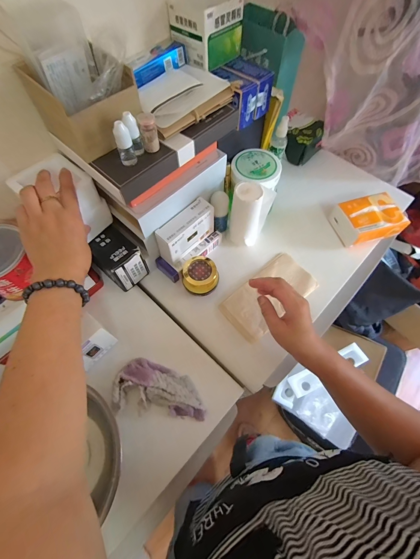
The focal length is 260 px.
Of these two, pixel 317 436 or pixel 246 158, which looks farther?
pixel 317 436

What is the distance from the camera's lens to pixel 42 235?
0.323 metres

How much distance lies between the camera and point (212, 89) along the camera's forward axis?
1.264ft

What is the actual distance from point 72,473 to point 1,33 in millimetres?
452

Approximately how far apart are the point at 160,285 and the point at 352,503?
41.4cm

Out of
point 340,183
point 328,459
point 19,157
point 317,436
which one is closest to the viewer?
point 328,459

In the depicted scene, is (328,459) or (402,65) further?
(402,65)

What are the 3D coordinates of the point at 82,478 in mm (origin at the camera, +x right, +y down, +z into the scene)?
(-113, 177, 232)

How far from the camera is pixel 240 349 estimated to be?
46.8cm

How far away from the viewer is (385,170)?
2.049 feet

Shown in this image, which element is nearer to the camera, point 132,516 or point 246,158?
point 132,516

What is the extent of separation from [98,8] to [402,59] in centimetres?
43.8

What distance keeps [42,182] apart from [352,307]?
1064 mm

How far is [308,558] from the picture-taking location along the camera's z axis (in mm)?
199

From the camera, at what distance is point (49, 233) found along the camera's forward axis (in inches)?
12.82

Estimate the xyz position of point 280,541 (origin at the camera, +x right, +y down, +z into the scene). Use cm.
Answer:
(5.8, 21.7, 21.6)

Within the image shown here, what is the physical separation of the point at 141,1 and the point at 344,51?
0.297 metres

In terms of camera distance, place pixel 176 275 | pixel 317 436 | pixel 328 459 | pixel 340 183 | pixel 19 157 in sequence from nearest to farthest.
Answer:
pixel 328 459 → pixel 19 157 → pixel 176 275 → pixel 340 183 → pixel 317 436

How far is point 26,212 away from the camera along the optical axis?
1.050 ft

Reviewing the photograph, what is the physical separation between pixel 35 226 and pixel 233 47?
41.9cm

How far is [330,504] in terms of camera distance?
0.784 ft

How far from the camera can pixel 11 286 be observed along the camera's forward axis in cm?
34.5

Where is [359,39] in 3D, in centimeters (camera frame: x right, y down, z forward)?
(21.2, -34.1, 37.1)
